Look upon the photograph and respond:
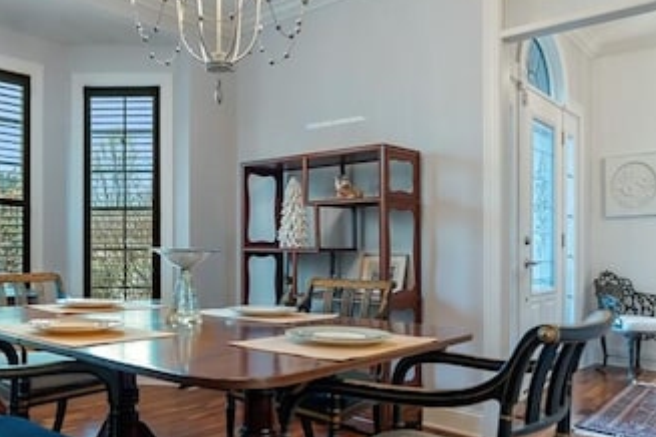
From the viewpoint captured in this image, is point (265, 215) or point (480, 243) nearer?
point (480, 243)

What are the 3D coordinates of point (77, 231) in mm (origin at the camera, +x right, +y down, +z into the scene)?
(-1839, 95, 4281)

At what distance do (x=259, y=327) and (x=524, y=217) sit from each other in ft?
7.76

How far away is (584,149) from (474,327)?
2926 mm

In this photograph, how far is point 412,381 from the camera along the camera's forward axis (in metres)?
3.29

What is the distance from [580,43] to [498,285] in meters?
3.00

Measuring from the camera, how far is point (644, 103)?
5780mm

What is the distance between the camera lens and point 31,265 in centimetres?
403

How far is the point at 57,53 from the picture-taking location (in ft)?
14.1

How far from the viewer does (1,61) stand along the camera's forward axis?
3.93 meters

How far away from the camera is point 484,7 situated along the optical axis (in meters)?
3.53

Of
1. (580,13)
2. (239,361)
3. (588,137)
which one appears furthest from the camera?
(588,137)

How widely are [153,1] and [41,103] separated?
1074mm

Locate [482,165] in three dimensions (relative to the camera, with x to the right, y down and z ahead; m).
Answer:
(0.79, -0.28, 3.51)

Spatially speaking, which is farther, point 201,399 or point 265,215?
point 265,215

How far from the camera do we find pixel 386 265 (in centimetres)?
340

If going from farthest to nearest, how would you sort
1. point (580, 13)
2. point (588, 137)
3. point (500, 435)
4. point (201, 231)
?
point (588, 137), point (201, 231), point (580, 13), point (500, 435)

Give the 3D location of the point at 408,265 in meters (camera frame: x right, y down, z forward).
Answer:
(0.43, 0.28, 3.66)

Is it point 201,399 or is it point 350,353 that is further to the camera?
point 201,399

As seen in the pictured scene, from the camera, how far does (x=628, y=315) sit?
5536 millimetres

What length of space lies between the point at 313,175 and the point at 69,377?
7.54 feet

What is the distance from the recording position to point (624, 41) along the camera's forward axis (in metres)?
5.74

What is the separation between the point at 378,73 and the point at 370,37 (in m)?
0.24
